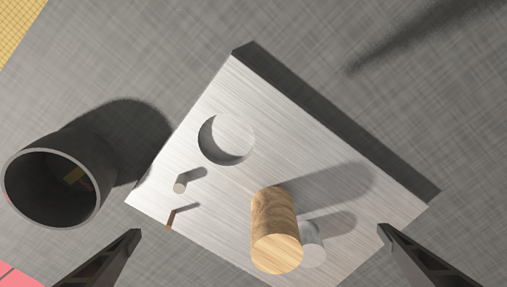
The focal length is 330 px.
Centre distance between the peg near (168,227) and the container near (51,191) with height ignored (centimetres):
7.9
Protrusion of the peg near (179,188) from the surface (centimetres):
1.4
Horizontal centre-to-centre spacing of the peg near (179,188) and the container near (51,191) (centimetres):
8.0
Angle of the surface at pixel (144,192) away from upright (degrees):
90
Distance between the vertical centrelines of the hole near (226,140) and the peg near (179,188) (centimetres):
4.5
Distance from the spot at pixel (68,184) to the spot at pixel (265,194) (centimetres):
15.6
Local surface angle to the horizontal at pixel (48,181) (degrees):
81
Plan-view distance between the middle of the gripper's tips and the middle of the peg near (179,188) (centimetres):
6.1
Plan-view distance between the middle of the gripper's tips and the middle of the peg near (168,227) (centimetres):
8.6
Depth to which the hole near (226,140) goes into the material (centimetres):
0.9
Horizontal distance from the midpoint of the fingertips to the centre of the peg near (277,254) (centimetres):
5.3
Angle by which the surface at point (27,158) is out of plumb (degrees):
4
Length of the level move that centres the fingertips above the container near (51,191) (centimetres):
13.5
